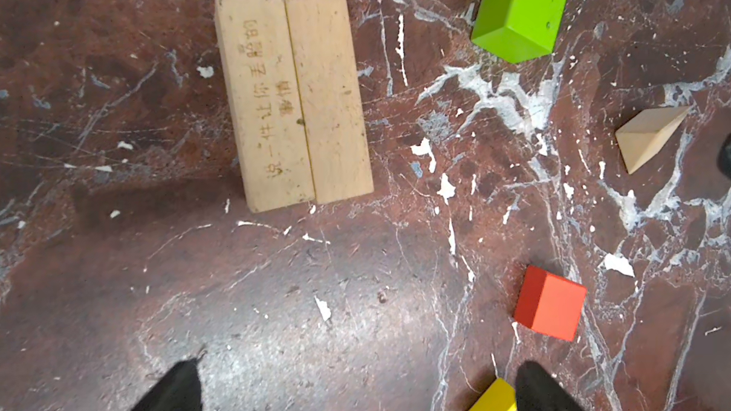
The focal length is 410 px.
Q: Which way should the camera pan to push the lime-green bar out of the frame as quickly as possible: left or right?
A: left
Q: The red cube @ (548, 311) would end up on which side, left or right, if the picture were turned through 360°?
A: right
